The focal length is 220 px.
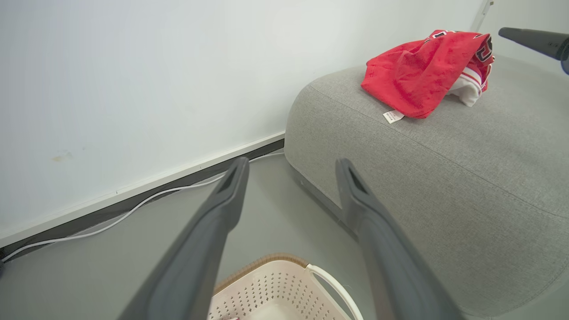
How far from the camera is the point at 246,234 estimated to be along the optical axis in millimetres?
498

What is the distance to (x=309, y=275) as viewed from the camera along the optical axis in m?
0.33

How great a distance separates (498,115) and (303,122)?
0.34m

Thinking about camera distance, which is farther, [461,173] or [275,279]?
[275,279]

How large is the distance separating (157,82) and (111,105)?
9.2 cm

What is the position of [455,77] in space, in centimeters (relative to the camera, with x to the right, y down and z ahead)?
(24.4, -10.9, 29.9)

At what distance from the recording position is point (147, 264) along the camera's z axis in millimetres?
423

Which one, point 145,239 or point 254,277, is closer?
point 254,277

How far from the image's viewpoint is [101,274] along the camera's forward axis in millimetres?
397

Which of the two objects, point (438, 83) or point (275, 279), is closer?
point (438, 83)

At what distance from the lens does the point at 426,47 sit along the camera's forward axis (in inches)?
12.68

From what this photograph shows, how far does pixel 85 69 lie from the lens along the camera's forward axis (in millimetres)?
335

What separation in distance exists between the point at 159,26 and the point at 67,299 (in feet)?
1.69

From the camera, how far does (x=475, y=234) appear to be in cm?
27.2

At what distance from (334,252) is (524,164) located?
361 mm

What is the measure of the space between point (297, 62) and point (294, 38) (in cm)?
6.7

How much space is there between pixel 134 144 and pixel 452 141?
58.2 cm

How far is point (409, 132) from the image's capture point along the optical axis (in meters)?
0.34

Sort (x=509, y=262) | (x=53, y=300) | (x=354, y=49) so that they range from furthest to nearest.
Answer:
(x=354, y=49) → (x=53, y=300) → (x=509, y=262)

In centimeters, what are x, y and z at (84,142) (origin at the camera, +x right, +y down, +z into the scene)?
(-37.3, -2.1, 39.0)

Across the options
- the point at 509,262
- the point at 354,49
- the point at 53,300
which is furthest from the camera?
the point at 354,49

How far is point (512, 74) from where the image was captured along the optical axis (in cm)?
49.6

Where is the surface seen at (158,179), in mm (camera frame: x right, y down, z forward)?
(-304, 62, 521)
